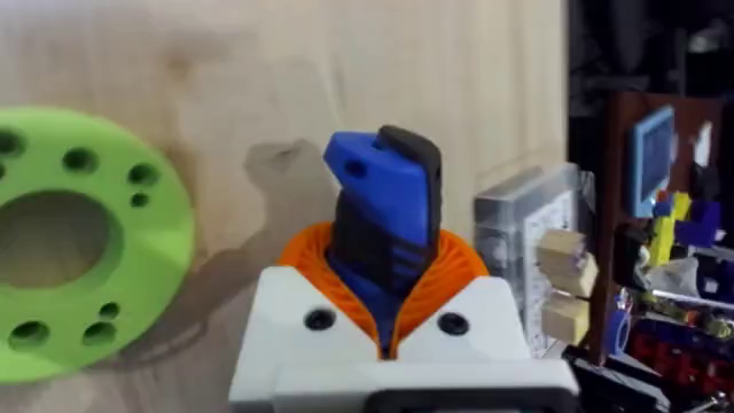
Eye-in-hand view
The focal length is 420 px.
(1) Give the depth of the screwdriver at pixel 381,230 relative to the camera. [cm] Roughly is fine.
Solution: 15
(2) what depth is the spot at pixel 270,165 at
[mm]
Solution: 207
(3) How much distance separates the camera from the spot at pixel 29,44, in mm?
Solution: 136
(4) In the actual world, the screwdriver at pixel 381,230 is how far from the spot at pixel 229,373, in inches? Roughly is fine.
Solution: 5
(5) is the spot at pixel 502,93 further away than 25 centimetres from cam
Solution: Yes.
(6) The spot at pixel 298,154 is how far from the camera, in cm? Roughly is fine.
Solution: 22
